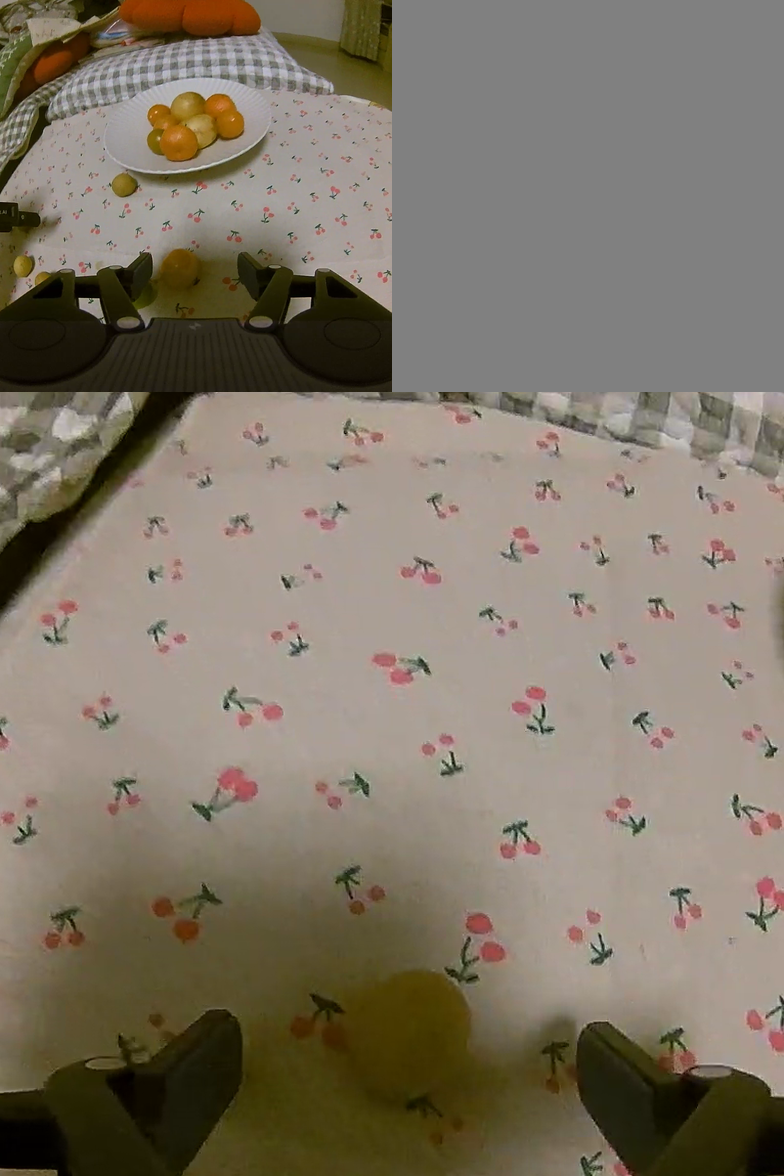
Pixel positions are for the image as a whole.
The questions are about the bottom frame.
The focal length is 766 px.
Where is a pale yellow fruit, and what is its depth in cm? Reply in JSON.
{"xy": [407, 1031], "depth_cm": 15.3}
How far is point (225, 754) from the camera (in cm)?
20.5
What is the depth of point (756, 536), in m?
0.283
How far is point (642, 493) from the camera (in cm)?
28.2
